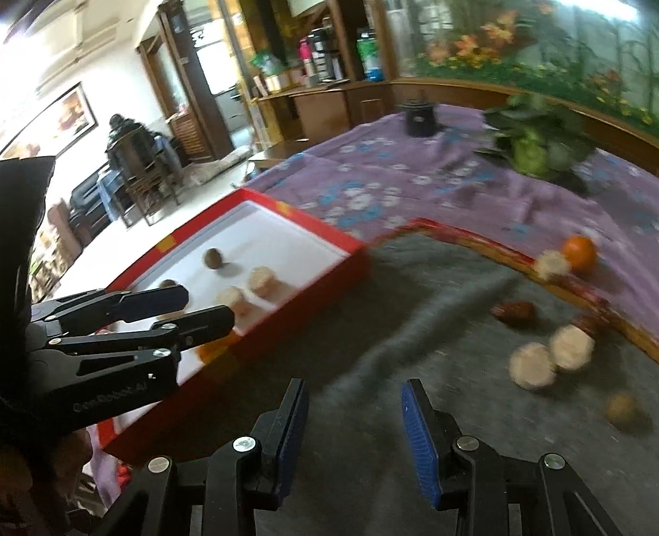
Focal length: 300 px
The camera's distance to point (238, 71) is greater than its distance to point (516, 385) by 65.7 inches.
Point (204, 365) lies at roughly 6.7 inches from the camera.
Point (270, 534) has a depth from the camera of 4.4 inches.
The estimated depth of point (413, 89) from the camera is 46.9 inches.
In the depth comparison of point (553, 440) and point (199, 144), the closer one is point (553, 440).
